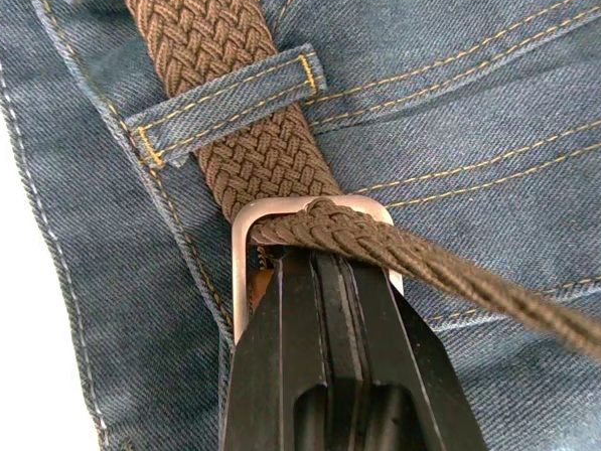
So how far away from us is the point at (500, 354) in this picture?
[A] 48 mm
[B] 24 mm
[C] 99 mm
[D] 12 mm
C
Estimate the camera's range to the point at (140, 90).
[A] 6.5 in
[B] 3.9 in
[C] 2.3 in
B
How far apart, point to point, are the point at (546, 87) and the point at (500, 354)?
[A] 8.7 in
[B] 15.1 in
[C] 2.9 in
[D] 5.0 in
C
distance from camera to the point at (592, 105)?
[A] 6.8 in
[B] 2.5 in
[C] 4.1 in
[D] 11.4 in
C
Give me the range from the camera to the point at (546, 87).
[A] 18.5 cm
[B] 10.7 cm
B
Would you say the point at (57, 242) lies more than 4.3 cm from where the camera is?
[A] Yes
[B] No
A
